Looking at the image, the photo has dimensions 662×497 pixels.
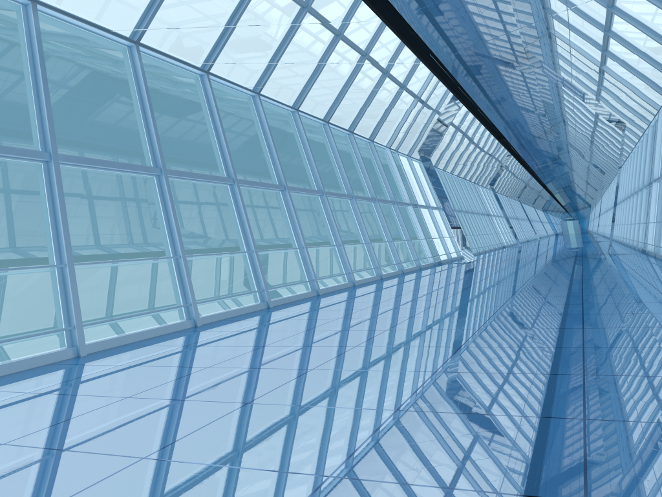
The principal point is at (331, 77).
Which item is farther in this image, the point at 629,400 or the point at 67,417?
the point at 67,417

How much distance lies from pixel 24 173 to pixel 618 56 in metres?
52.2

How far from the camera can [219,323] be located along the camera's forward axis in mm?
7759

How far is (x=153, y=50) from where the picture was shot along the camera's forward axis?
31.9 feet

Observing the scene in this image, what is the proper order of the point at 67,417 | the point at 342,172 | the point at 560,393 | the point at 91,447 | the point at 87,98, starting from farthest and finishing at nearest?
the point at 87,98
the point at 342,172
the point at 67,417
the point at 560,393
the point at 91,447

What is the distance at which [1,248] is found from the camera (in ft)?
158

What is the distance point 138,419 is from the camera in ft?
11.1

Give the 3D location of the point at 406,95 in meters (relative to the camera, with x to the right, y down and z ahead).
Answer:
(1.55, 0.36, 11.15)

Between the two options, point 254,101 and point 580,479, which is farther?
point 254,101

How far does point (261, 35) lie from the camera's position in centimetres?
807

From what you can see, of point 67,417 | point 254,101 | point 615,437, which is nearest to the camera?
point 615,437

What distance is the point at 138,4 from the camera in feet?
23.7

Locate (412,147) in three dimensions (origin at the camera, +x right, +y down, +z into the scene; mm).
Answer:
(3052, 2635, 20593)

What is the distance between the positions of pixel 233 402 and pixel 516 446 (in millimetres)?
1907

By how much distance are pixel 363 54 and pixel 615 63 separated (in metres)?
6.05

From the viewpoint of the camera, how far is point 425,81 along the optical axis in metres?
9.80

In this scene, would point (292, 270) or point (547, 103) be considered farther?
point (292, 270)

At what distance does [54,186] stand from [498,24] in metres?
6.15

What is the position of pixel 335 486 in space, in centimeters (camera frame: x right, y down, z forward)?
(2, 167, 223)

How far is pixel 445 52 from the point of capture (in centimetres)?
826

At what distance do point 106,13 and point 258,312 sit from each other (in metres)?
5.19

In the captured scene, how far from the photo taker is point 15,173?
49.9m

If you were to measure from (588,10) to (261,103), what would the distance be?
24.2 ft
